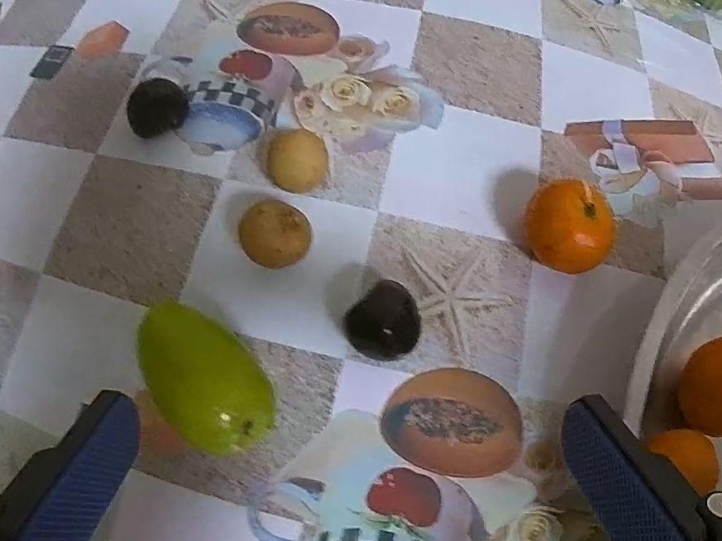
Find the dark purple fruit at (382, 316) in the image. Is the stemmed orange at (570, 226) to the right or left of it?
Answer: right
Do you think the dark purple fruit at (382, 316) is too wide for the gripper fingers if they open to 4 centimetres?
Answer: no
Please state whether the dark purple fruit at (382, 316) is down or up from the stemmed orange at (570, 226) in the image frame.
Answer: down
